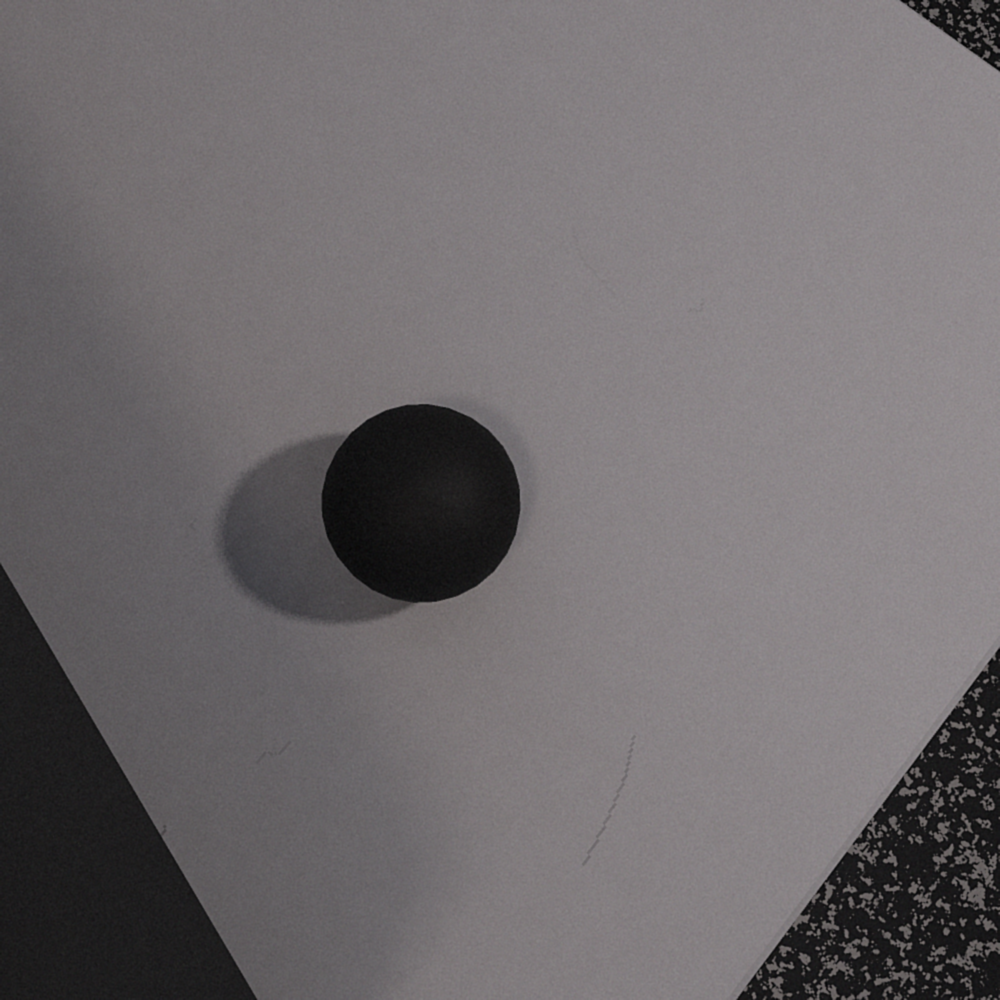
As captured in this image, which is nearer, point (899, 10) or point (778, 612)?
point (778, 612)

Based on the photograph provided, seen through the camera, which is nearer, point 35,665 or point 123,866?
point 123,866

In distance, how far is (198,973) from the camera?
22.6cm

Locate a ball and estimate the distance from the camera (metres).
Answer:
[421, 503], 0.229 metres

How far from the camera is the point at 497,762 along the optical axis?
0.259 metres

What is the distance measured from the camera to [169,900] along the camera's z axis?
0.236 meters

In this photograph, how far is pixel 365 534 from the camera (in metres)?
0.232

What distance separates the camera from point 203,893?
25.3cm

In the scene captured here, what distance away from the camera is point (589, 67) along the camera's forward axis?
28.9 centimetres

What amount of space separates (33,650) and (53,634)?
13 millimetres

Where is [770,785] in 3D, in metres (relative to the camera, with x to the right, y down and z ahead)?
(0.056, 0.059, 0.258)

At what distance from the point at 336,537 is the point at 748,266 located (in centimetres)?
11.4

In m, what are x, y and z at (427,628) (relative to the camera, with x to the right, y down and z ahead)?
(-0.015, 0.027, 0.264)

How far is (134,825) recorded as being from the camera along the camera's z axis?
24.3 centimetres

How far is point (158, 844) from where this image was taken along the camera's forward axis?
250 millimetres

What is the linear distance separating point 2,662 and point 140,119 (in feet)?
0.432

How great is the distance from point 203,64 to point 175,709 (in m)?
0.149

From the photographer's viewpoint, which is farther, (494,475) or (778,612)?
(778,612)
